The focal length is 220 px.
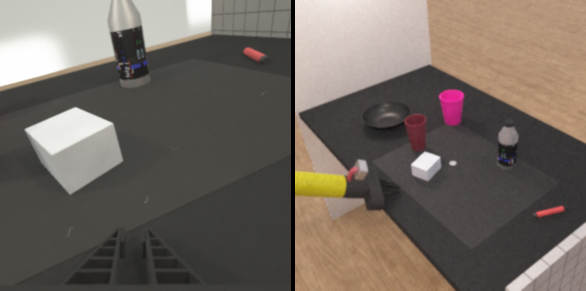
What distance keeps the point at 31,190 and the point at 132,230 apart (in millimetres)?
114

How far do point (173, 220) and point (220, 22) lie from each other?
0.75 m

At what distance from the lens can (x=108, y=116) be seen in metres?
0.33

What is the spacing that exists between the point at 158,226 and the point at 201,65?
15.66 inches

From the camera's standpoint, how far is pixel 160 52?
66.6 cm

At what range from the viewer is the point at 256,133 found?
22.7cm

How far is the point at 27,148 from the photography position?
0.911ft

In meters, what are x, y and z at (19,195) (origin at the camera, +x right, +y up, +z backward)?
(-0.119, -0.047, -0.202)

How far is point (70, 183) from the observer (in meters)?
0.19

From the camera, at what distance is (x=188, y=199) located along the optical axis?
0.17 metres

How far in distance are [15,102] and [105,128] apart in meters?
0.39

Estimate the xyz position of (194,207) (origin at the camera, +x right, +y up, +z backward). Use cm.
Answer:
(3.5, -4.5, -16.2)

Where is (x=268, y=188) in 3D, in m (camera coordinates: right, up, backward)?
(0.089, -0.032, -0.166)

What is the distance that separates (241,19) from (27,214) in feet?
2.37

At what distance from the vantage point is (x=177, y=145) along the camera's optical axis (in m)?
0.23

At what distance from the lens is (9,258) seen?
0.482 ft

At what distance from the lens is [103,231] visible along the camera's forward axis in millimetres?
154
